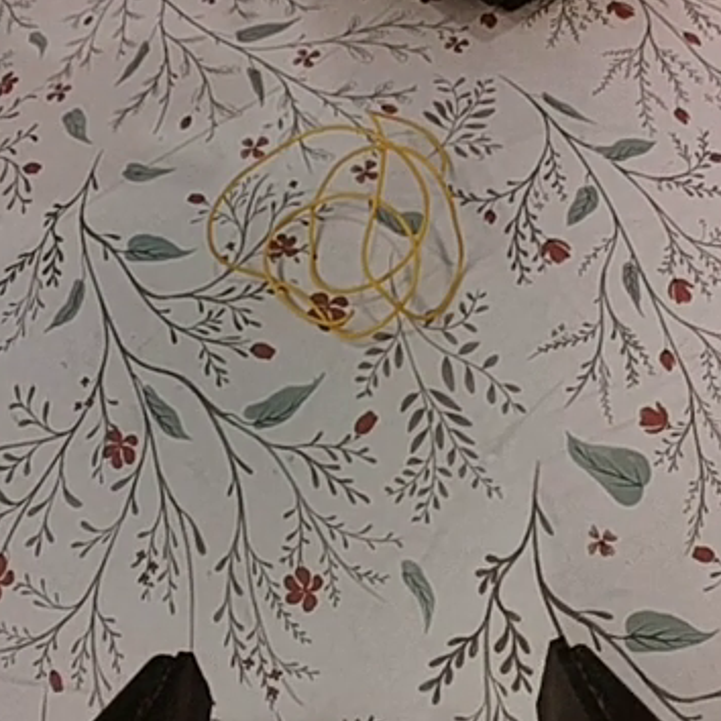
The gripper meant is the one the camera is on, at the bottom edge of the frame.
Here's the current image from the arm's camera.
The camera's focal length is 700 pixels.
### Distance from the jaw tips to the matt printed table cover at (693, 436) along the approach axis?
129 millimetres

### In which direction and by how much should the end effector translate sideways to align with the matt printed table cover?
right: 120 millimetres

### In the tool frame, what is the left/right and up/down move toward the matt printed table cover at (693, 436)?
right: 120 millimetres and down: 46 millimetres

